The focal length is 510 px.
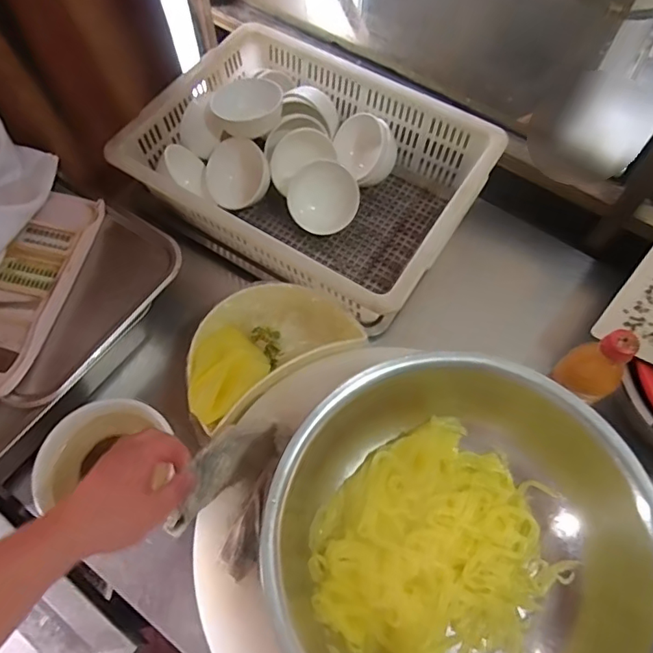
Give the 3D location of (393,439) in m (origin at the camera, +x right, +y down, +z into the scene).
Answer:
(0.083, 0.139, 0.632)

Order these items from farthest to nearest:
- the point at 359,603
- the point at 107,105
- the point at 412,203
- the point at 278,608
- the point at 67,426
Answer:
the point at 107,105 → the point at 412,203 → the point at 67,426 → the point at 359,603 → the point at 278,608

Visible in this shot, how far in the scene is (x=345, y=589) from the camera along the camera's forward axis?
54.3 centimetres

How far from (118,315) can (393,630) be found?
1.669 feet

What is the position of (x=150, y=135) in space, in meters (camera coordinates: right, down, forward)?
(-0.280, -0.302, 0.815)

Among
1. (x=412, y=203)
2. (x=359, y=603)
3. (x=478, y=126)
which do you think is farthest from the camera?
(x=412, y=203)

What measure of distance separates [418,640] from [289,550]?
0.163m

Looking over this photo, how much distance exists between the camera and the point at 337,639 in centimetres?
52.9

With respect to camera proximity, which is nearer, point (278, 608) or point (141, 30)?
point (278, 608)

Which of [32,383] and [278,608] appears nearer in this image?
[278,608]

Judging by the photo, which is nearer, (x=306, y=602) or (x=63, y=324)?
(x=306, y=602)

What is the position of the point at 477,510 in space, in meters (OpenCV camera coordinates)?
(0.172, 0.209, 0.584)

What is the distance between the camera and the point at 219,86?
882 millimetres

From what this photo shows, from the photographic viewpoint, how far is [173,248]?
2.377 ft

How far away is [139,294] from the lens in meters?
0.705

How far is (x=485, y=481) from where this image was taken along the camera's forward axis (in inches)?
23.89

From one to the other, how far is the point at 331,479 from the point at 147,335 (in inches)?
14.42

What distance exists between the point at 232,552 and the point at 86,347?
33.0 centimetres

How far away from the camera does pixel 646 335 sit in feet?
2.174

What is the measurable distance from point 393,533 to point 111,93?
96.4 cm

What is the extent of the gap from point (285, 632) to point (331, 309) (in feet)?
1.252

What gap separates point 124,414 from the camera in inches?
26.14

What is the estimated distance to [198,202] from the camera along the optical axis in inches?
31.79
